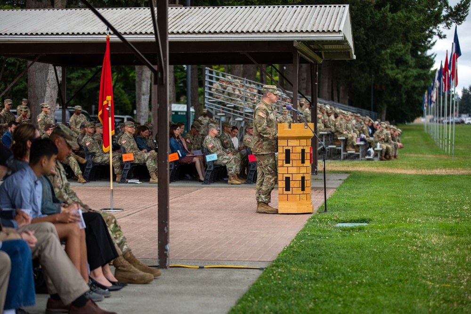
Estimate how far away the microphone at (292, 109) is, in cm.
959.4
